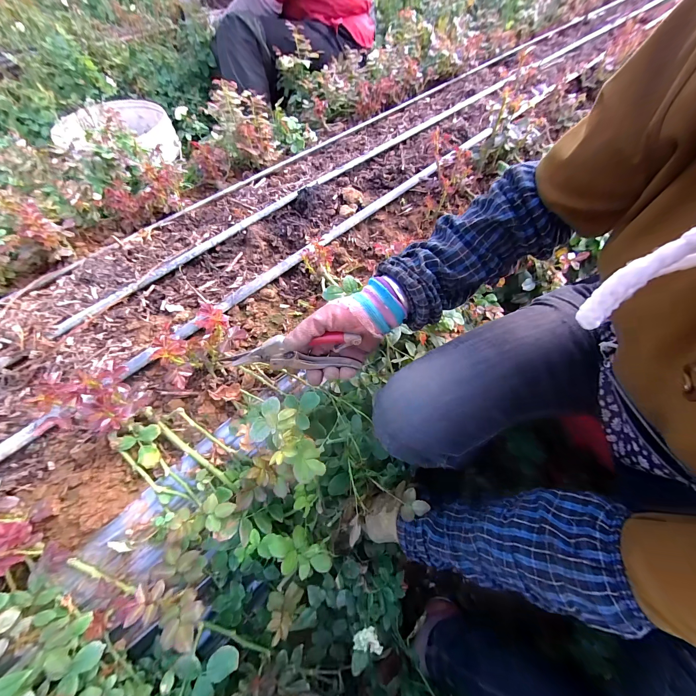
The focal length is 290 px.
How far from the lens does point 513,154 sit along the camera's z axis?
28.39 inches

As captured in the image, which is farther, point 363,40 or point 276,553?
point 363,40

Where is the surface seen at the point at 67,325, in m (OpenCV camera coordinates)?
(-0.434, -0.035, 0.451)

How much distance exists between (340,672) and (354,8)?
183.7cm

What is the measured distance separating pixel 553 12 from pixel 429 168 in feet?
6.413

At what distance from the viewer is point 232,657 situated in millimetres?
314

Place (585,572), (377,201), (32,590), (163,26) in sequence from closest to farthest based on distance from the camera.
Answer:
(585,572), (32,590), (377,201), (163,26)

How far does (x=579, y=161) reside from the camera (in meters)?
0.246

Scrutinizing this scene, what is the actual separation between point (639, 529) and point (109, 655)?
1.831 ft

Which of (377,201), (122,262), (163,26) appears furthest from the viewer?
(163,26)

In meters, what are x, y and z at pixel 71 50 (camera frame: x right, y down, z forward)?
(-0.857, -0.921, 0.905)

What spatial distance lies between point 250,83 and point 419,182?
0.708 m

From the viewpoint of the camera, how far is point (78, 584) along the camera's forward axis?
343 mm

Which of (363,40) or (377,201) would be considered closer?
(377,201)

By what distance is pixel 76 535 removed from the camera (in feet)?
1.112

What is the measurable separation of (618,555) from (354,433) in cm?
28.6

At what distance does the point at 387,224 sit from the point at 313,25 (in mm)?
911

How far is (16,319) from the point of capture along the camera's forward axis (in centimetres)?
45.2

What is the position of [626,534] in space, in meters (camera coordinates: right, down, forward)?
(0.225, 0.151, 0.236)

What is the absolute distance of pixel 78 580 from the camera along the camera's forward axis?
34.4cm

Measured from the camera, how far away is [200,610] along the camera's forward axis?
0.310 m

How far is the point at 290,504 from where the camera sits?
17.79 inches

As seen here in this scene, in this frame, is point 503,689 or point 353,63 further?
point 353,63
